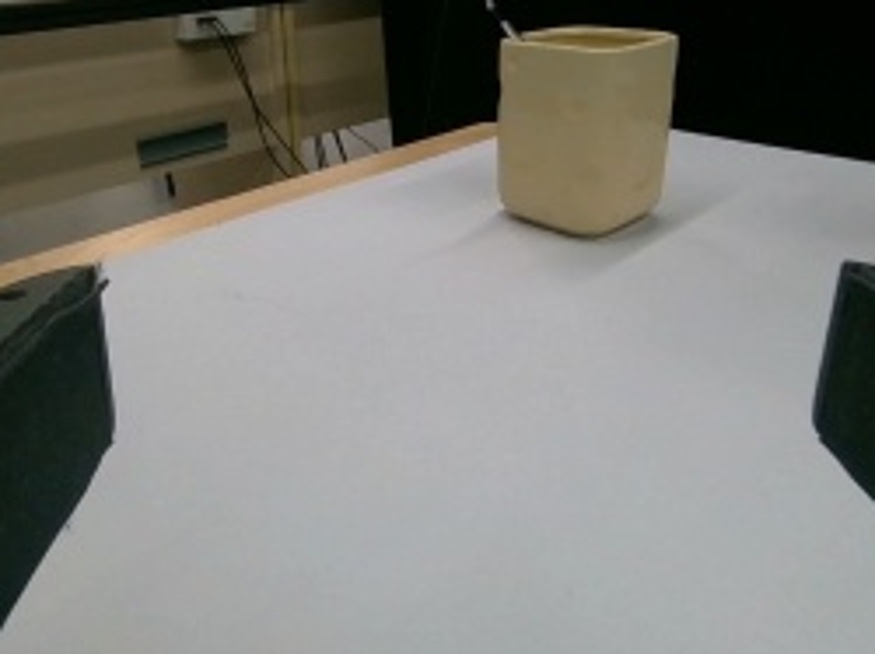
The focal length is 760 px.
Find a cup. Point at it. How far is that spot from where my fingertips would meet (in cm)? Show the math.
Where the fingertips would meet: pixel (448, 292), depth ≈ 11.2 cm
Cup: pixel (586, 75), depth ≈ 40.1 cm
Ahead = object depth - fingertip depth = 40.1 - 11.2 = 28.9 cm
Right of the fingertips ≈ 10.1 cm
Down from the fingertips ≈ -9.8 cm
Straight-line distance = √(ahead² + right² + down²) = √(28.9² + 10.1² + (-9.8)²) = 32.1 cm
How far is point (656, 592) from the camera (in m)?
0.207
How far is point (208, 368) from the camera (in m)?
0.326
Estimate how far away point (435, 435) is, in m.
0.277
